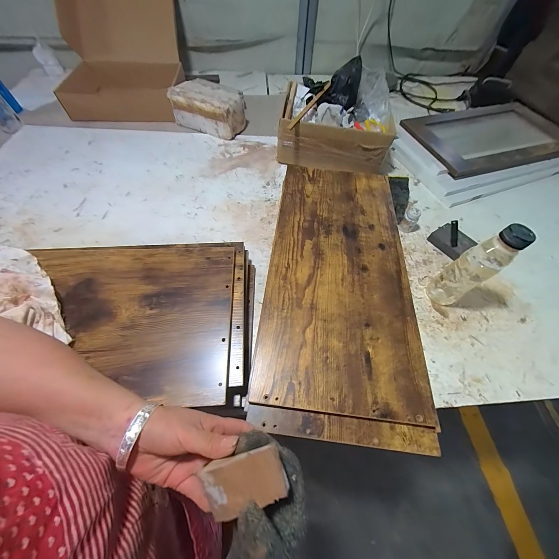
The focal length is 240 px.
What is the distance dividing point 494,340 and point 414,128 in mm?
696

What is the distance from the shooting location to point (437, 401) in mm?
419

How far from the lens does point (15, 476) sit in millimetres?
157

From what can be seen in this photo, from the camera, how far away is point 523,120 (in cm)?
88.8

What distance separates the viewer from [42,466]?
0.585 ft

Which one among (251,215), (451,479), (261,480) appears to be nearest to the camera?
(261,480)

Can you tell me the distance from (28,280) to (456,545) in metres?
1.611

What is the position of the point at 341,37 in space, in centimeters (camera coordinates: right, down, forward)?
(26.0, -101.7, 100.3)

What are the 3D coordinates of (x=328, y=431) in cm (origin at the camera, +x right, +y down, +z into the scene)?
(7.0, 21.8, 34.2)

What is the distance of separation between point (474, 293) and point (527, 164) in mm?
582

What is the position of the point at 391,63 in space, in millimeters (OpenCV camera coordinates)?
(517, -1001, 1107)

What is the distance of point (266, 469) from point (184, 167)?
770 mm

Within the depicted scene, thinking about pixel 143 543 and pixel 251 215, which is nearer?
pixel 143 543

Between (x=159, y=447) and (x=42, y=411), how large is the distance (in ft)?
0.381

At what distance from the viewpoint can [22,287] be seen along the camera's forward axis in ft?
1.301

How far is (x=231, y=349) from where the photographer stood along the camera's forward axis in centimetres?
37.1

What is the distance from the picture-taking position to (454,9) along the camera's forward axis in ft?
3.210

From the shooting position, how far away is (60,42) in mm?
1071

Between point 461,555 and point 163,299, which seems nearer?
point 163,299

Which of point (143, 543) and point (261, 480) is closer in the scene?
point (261, 480)

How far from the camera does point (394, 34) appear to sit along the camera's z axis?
1023 mm

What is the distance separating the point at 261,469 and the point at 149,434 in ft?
0.370

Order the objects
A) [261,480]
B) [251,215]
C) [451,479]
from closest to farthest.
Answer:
1. [261,480]
2. [251,215]
3. [451,479]
